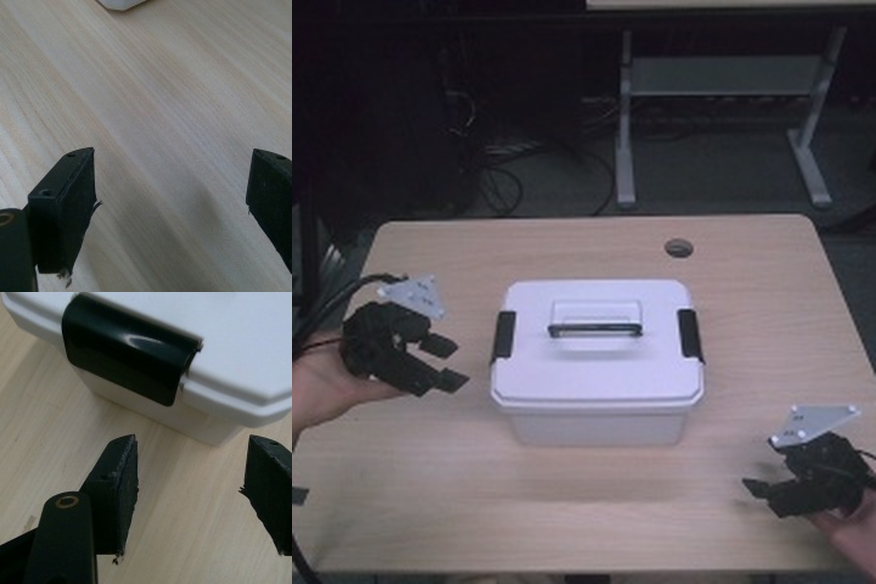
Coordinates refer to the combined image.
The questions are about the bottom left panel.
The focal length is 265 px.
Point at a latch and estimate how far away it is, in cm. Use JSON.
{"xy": [130, 348], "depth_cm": 13.0}
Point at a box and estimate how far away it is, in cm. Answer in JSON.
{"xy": [251, 347], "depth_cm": 12.9}
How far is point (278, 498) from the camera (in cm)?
8.0
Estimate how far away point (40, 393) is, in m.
0.280
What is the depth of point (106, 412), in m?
0.272
